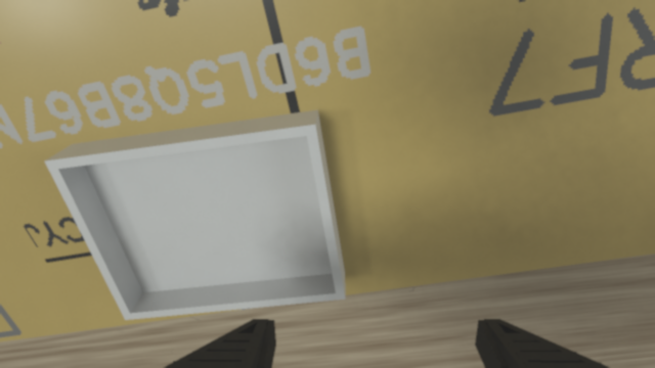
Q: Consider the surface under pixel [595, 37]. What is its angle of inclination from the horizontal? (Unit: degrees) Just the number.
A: 0
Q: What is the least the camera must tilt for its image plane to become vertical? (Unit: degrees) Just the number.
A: 63
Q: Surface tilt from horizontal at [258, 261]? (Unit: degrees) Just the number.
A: 0
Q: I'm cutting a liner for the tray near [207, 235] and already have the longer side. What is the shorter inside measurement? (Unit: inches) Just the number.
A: 2.9
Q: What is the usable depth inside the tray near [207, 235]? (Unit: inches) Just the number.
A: 0.5
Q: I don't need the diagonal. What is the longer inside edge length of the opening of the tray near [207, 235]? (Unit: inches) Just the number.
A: 3.7
